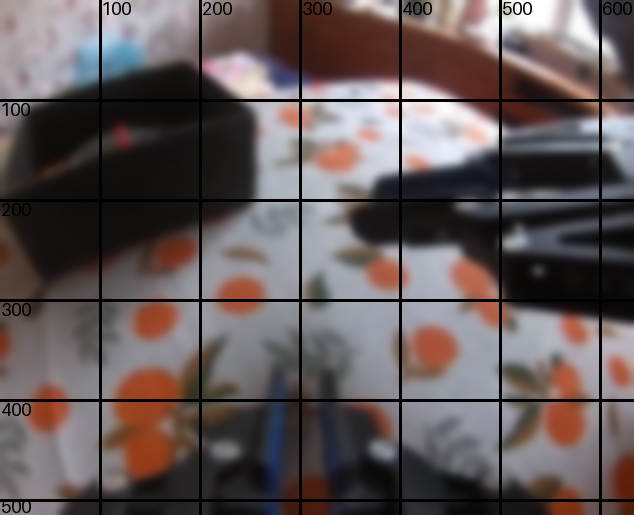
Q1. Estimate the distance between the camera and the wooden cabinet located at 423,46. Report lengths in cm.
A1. 123.4 cm

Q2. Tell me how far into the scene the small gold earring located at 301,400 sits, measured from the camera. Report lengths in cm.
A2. 11.8 cm

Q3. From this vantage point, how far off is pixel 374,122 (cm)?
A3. 30.0 cm

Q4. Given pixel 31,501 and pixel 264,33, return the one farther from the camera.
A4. Pixel 264,33

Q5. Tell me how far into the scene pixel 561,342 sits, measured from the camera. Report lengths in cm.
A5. 15.6 cm

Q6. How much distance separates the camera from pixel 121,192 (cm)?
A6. 14.7 cm

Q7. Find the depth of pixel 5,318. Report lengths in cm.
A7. 13.0 cm

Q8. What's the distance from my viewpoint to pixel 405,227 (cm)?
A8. 12.1 cm

